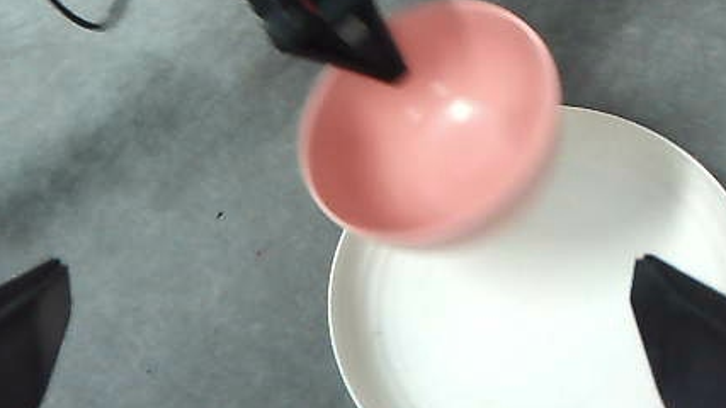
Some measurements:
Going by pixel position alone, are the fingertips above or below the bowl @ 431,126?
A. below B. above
A
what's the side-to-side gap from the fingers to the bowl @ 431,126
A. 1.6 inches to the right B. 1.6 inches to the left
A
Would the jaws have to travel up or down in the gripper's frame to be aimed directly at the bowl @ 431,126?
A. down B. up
A
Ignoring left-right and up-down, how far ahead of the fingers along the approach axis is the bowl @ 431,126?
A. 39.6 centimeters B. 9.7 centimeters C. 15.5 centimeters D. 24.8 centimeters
D
